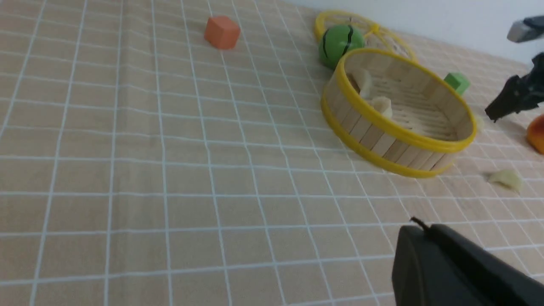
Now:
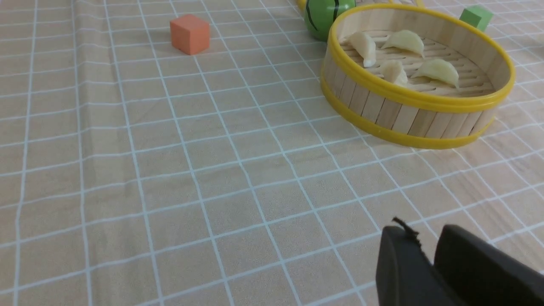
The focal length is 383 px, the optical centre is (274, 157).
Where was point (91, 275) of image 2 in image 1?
[112, 199]
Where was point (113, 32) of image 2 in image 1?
[155, 12]
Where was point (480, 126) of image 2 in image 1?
[440, 166]
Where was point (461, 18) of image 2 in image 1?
[445, 80]
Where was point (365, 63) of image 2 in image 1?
[361, 94]
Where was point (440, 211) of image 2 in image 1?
[395, 221]
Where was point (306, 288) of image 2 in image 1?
[281, 250]
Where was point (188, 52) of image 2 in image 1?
[217, 46]
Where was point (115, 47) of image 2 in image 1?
[156, 25]
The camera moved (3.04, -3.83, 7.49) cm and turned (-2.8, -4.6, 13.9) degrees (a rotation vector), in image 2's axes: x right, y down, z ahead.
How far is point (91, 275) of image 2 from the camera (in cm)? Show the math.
Same point in image 1: (112, 199)
Lens distortion: small
With the camera's turn undone = (112, 199) rotated by (2.8, 4.6, -13.9) degrees = (160, 212)
Parallax in x = 160 - 91 = 69 px
Pixels from centre = 160 - 274 = -114 px
Depth = (focal length * move right - pixels from centre * move ahead) / parallax = (383 * 3.04 - (-114) * 7.49) / 69 = (1164.32 - (-853.86)) / 69 = 2018.18 / 69 = 29.2 cm
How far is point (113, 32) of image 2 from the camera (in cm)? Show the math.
Same point in image 1: (155, 12)
Lens distortion: small
With the camera's turn undone = (155, 12) rotated by (2.8, 4.6, -13.9) degrees = (153, 24)
Parallax in x = 153 - 113 = 40 px
Pixels from centre = 153 - 274 = -121 px
Depth = (focal length * move right - pixels from centre * move ahead) / parallax = (383 * 3.04 - (-121) * 7.49) / 40 = (1164.32 - (-906.29)) / 40 = 2070.61 / 40 = 51.8 cm
